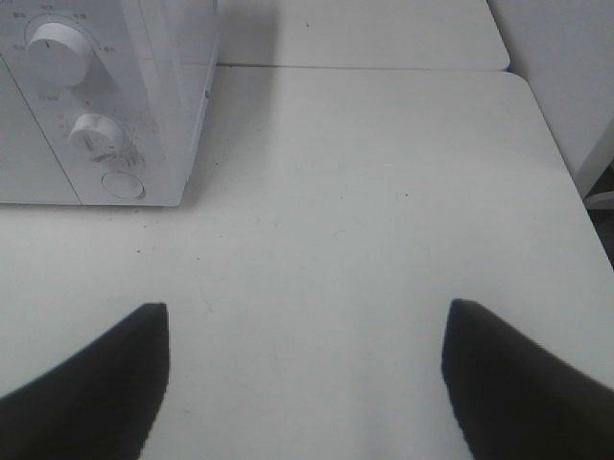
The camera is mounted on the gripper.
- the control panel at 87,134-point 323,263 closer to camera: the control panel at 87,134
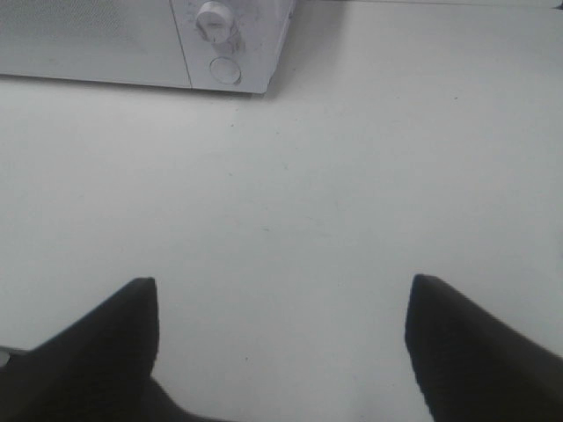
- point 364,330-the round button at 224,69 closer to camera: point 364,330
